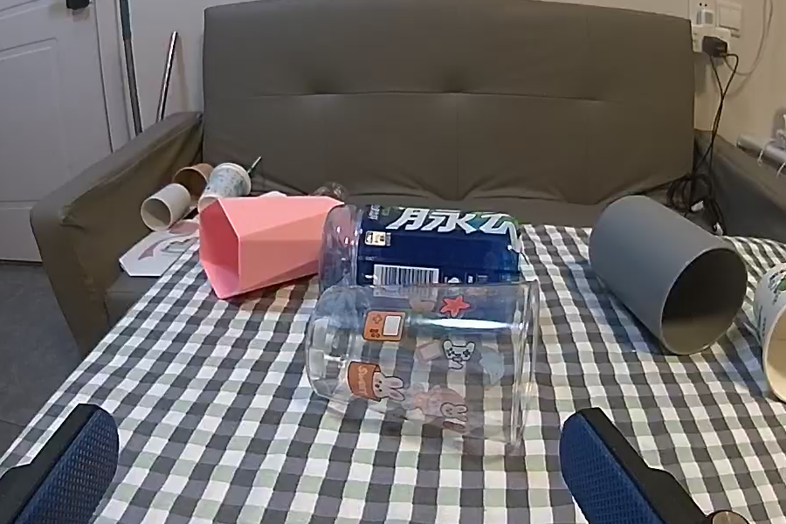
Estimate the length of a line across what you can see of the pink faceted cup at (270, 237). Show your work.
Real size ≈ 6.0 cm
Endpoints: (266, 194), (276, 285)
Apparent size = √((276 − 266)² + (285 − 194)²) = 92 px
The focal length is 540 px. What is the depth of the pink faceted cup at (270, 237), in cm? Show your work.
Distance = focal length × real size ÷ apparent size = 540 × 6.0 ÷ 92 = 35.2 cm
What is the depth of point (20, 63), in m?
1.367
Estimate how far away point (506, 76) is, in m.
1.094
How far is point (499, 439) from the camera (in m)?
0.224
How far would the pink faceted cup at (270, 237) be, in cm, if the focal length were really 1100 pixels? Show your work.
Distance = focal length × real size ÷ apparent size = 1100 × 6.0 ÷ 92 = 71.7 cm
